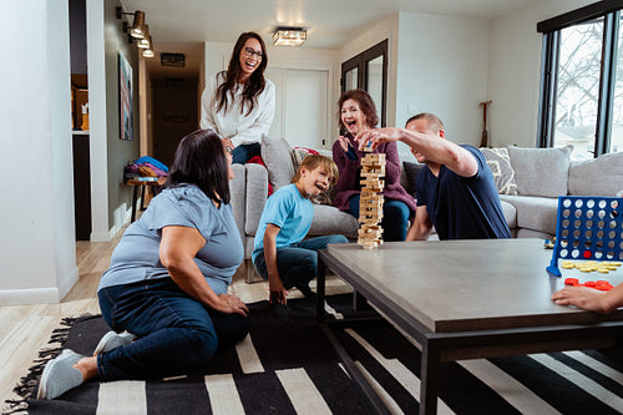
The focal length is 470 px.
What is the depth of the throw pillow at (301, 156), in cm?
320.7
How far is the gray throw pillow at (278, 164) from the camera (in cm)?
304.1
